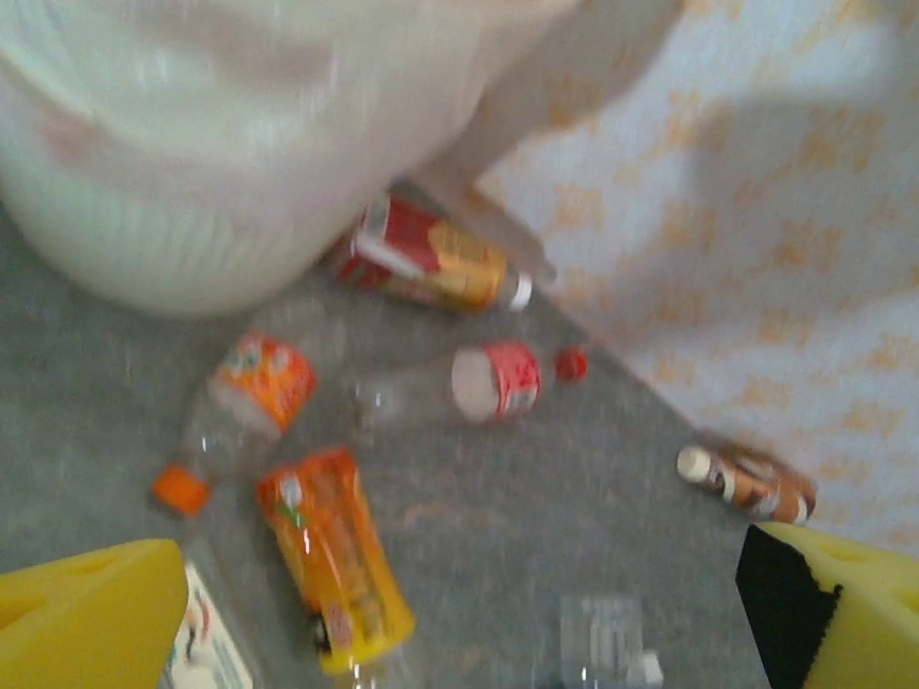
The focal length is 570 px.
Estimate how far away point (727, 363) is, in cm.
57.9
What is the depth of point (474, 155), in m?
0.519
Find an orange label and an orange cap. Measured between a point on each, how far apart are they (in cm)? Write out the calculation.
Orange label: at (263, 366), depth: about 35.3 cm
Orange cap: at (180, 488), depth: about 32.8 cm
Gap across the image: about 8.1 cm
Depth gap = 35.3 - 32.8 = 2.5 cm
Total distance = sqrt(gap across the image^2 + depth gap^2) = sqrt(8.1^2 + 2.5^2) = 8.5 cm
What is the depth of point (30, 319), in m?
0.341
